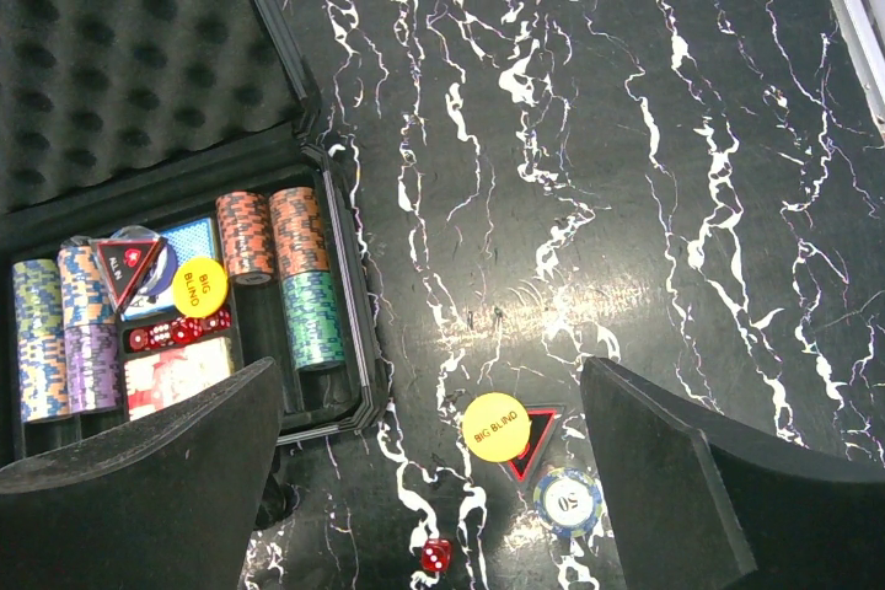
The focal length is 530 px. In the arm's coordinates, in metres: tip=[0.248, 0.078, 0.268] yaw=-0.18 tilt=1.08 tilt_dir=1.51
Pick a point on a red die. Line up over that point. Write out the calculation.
Red die: pixel (436, 552)
Spot straight below the gripper: (503, 388)
Offset right in the picture ≈ -0.049 m
Offset up in the picture ≈ -0.114 m
Picture right, in the arm's axes = (cos(yaw), sin(yaw)) = (cos(-0.18), sin(-0.18)) = (0.984, -0.179)
Picture up, in the arm's axes = (-sin(yaw), cos(yaw)) = (0.179, 0.984)
Move = offset right × picture right + offset up × picture up = -0.049 × (0.984, -0.179) + (-0.114) × (0.179, 0.984) = (-0.069, -0.103) m
Target = tip + move = (0.248, 0.078) + (-0.069, -0.103) = (0.179, -0.025) m
Length of the move = √((-0.069)² + (-0.103)²) = 0.124 m
Lined up already (within 0.02 m)? 0.124 ≥ 0.02, so no
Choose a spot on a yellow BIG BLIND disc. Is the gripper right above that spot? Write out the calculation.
Yellow BIG BLIND disc: pixel (494, 424)
Spot straight below the gripper: (503, 388)
Offset right in the picture ≈ -0.006 m
Offset up in the picture ≈ -0.025 m
Picture right, in the arm's axes = (cos(yaw), sin(yaw)) = (cos(-0.18), sin(-0.18)) = (0.984, -0.179)
Picture up, in the arm's axes = (-sin(yaw), cos(yaw)) = (0.179, 0.984)
Move = offset right × picture right + offset up × picture up = -0.006 × (0.984, -0.179) + (-0.025) × (0.179, 0.984) = (-0.010, -0.024) m
Target = tip + move = (0.248, 0.078) + (-0.010, -0.024) = (0.238, 0.054) m
Length of the move = √((-0.010)² + (-0.024)²) = 0.026 m
Lined up (within 0.02 m)? 0.026 ≥ 0.02, so no
